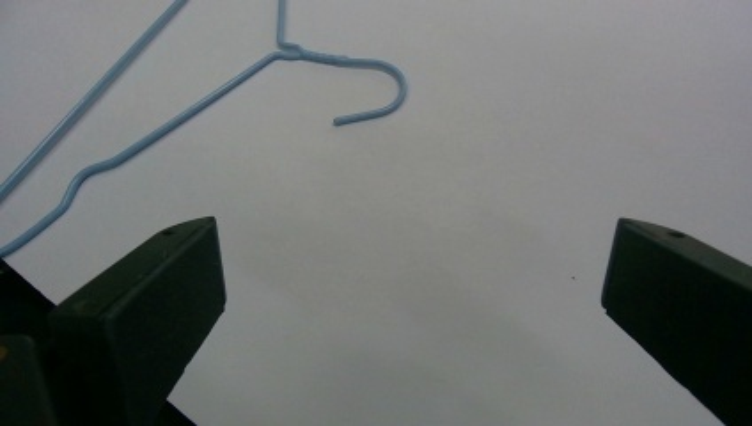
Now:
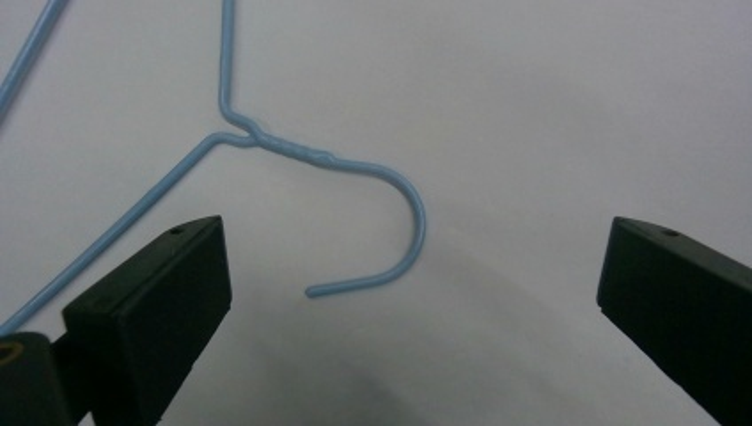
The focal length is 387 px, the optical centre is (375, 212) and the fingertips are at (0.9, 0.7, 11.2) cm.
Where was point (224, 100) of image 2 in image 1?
[280, 34]
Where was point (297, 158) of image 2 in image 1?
[325, 63]
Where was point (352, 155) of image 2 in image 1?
[360, 55]
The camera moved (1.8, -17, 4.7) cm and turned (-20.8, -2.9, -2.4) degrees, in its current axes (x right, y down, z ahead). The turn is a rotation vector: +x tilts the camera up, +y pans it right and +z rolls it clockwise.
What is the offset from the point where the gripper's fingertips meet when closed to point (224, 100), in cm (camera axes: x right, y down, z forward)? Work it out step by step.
Match in image 1: (280, 34)
Lens distortion: small
With the camera's turn undone = (280, 34) rotated by (20.8, 2.9, 2.4) degrees = (289, -183)
Parallax in y = -183 − 100 = -283 px
Pixels from centre = -183 − 212 = -395 px
Depth = (focal length × move down − pixels from centre × move ahead) ÷ parallax = (387 × (-17) − (-395) × 4.7) ÷ (-283) = (-6579 − (-1856.5)) ÷ (-283) = -4722.5 ÷ (-283) = 16.7 cm
Right of the camera = (x − centre x) × depth ÷ focal length = (224 − 375) × 16.7 ÷ 387 = -6.5 cm
Down from the camera = (y − centre y) × depth ÷ focal length = (100 − 212) × 16.7 ÷ 387 = -4.8 cm
From the fingertips = (right, down, depth) − fingertips = (-6.5, -4.8, 16.7) − (0.9, 0.7, 11.2) = (-7.4, -5.5, 5.5) cm
Would the fingertips close on that exact spot? no
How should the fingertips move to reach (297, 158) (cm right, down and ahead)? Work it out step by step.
Match in image 1: (325, 63)
Lens distortion: small
With the camera's turn undone = (325, 63) rotated by (20.8, 2.9, 2.4) degrees = (346, -135)
Parallax in y = -135 − 158 = -293 px
Pixels from centre = -135 − 212 = -347 px
Depth = (focal length × move down − pixels from centre × move ahead) ÷ parallax = (387 × (-17) − (-347) × 4.7) ÷ (-293) = (-6579 − (-1630.9)) ÷ (-293) = -4948.1 ÷ (-293) = 16.9 cm
Right of the camera = (x − centre x) × depth ÷ focal length = (297 − 375) × 16.9 ÷ 387 = -3.4 cm
Down from the camera = (y − centre y) × depth ÷ focal length = (158 − 212) × 16.9 ÷ 387 = -2.4 cm
From the fingertips = (right, down, depth) − fingertips = (-3.4, -2.4, 16.9) − (0.9, 0.7, 11.2) = (-4.3, -3.1, 5.7) cm
Would the fingertips close on that exact spot? no
